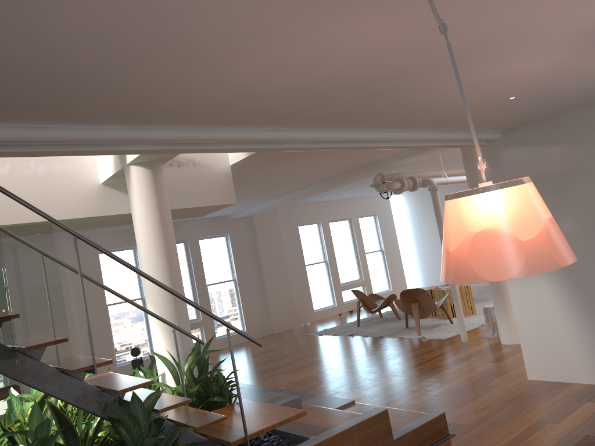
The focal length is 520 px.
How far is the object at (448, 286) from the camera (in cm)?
934.1
